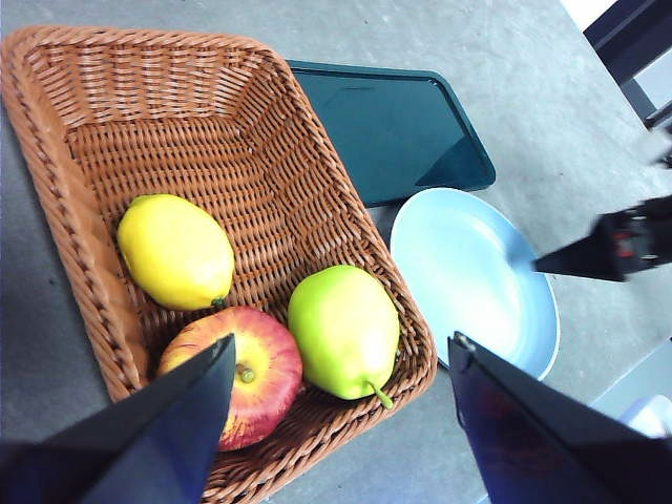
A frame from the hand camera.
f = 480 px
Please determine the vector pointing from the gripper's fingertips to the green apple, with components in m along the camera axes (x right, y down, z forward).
(0.000, 0.012, 0.145)
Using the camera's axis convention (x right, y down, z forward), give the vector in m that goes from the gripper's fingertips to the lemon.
(-0.095, -0.029, 0.137)
